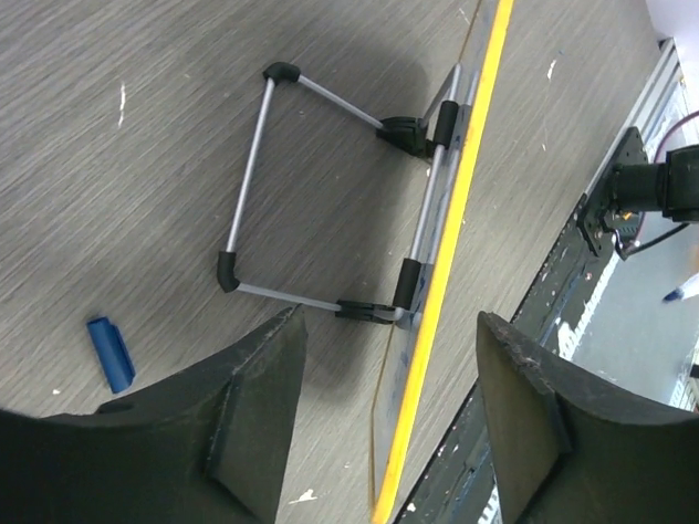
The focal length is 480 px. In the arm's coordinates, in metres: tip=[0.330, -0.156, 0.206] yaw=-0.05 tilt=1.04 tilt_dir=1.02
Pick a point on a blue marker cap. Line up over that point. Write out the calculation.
Blue marker cap: pixel (102, 329)
Going straight down, the gripper lands at: (196, 287)
Gap right in the picture ≈ -0.052 m
Gap up in the picture ≈ -0.021 m
Picture right, in the arm's axes = (cos(yaw), sin(yaw)) = (cos(-0.05), sin(-0.05)) = (0.999, -0.050)
Picture up, in the arm's axes = (-sin(yaw), cos(yaw)) = (0.050, 0.999)
Move = gap right · picture right + gap up · picture up = -0.052 · (0.999, -0.050) + (-0.021) · (0.050, 0.999) = (-0.053, -0.018) m
Target = tip + move = (0.330, -0.156) + (-0.053, -0.018) = (0.277, -0.174) m
Distance to move = √((-0.053)² + (-0.018)²) = 0.056 m
Lined up before the move (within 0.02 m)? 0.056 ≥ 0.02, so no
